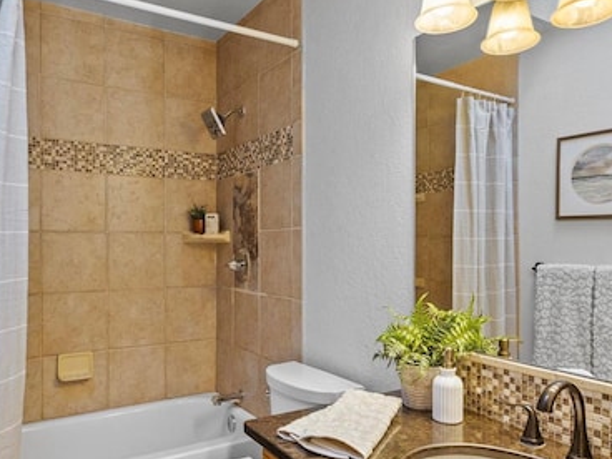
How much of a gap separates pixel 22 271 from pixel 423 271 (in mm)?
1353

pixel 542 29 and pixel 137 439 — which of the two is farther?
pixel 137 439

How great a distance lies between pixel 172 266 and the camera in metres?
2.54

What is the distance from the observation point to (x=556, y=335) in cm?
106

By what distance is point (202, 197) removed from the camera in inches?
105

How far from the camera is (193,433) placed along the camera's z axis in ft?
7.93

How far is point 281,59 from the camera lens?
213 centimetres

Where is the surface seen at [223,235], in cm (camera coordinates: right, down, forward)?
(-44, 4, 246)

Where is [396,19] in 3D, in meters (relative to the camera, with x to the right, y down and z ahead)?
(0.28, -0.66, 1.54)

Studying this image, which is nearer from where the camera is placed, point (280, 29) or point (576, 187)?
point (576, 187)

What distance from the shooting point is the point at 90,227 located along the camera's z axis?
7.63ft

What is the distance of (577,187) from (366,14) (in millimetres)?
963

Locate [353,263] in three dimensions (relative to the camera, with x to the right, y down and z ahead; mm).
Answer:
(168, 126, 1673)

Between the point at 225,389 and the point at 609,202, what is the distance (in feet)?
6.82

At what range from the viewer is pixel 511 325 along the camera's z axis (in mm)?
1158

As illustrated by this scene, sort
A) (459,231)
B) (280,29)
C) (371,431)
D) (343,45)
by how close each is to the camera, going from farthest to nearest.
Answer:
(280,29)
(343,45)
(459,231)
(371,431)

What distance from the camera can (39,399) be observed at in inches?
84.5

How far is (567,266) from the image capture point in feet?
3.49

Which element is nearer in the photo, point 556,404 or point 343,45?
point 556,404

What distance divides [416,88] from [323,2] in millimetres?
661

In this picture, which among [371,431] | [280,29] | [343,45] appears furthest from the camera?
[280,29]

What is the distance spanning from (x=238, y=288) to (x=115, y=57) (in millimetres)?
1329

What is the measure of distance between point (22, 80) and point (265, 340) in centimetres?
141
